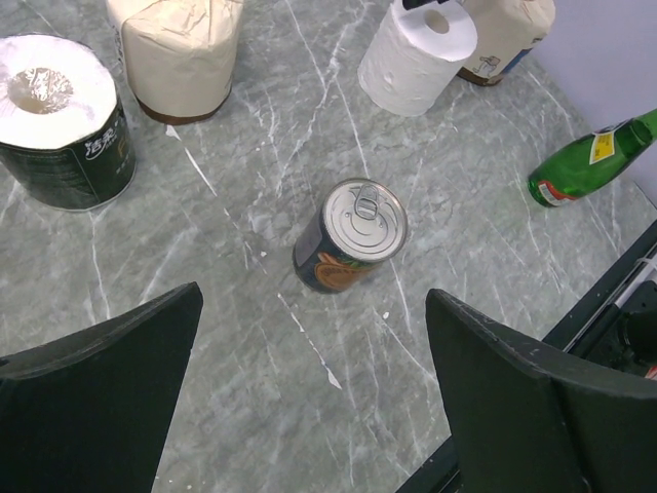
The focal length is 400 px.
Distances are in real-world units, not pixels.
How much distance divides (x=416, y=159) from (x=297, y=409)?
1.079ft

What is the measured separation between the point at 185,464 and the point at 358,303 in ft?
0.696

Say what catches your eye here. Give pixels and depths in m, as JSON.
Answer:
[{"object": "tin can", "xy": [349, 236], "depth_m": 0.318}]

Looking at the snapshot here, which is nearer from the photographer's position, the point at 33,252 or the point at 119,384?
the point at 119,384

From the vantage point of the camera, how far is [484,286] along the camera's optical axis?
47.6cm

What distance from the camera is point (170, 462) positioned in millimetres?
320

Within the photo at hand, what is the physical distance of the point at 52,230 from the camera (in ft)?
1.150

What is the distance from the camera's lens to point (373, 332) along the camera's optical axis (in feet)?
1.353

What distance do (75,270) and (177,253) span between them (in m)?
0.085

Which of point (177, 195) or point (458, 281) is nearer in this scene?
point (177, 195)

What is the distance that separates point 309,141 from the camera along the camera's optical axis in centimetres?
46.9

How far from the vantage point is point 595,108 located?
2.206 feet

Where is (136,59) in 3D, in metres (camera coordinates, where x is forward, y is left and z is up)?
(0.349, 0.168, 0.167)

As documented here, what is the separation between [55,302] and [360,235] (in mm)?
260

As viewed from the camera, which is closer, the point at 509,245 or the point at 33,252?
the point at 33,252

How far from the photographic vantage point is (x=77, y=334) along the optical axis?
97mm

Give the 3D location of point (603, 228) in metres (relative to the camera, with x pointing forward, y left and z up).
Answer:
(0.579, -0.402, 0.030)

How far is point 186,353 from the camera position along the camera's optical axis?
5.46 inches
